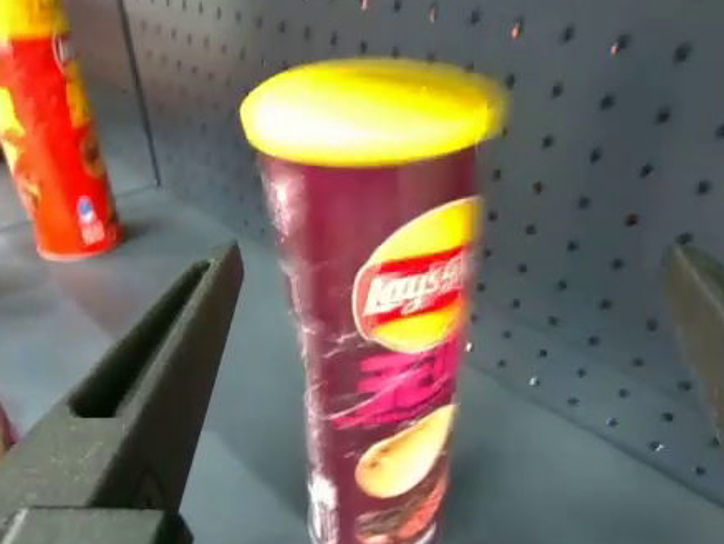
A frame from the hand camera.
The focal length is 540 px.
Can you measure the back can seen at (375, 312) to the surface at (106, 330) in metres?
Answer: 0.300 m
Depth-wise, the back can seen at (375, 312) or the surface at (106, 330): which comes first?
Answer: the back can seen at (375, 312)
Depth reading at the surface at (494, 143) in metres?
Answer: 0.297 m
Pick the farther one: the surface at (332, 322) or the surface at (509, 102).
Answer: the surface at (509, 102)
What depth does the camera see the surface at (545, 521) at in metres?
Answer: 0.264 m
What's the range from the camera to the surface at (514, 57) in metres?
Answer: 0.272 m
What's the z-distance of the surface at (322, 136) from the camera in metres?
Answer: 0.123 m
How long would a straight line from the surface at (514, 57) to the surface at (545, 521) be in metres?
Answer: 0.235 m
